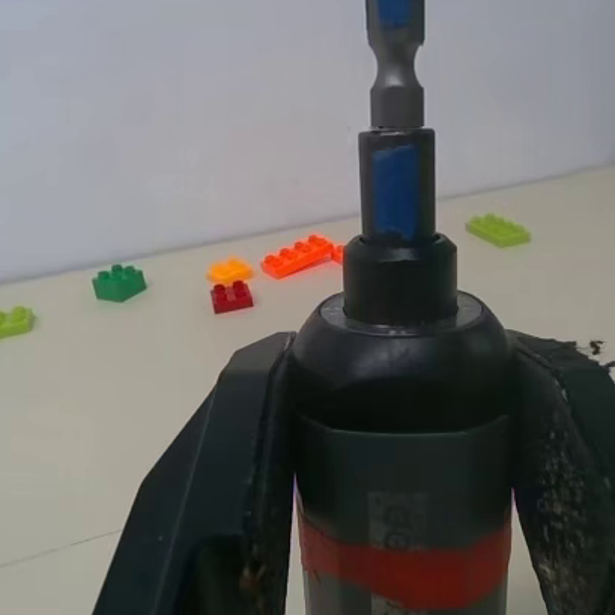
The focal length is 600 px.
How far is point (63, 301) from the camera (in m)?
0.524
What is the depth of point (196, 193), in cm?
60.6
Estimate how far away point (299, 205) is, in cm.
64.3
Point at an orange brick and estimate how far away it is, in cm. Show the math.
Pixel: (312, 250)
Endpoints: (263, 271), (329, 242)
Span in pixels = √((329 − 263)² + (271 − 242)²) = 72 px
Physical span ≈ 6.6 cm
Distance = focal length × physical span ÷ span in pixels = 600 × 6.6 ÷ 72 = 55.0 cm
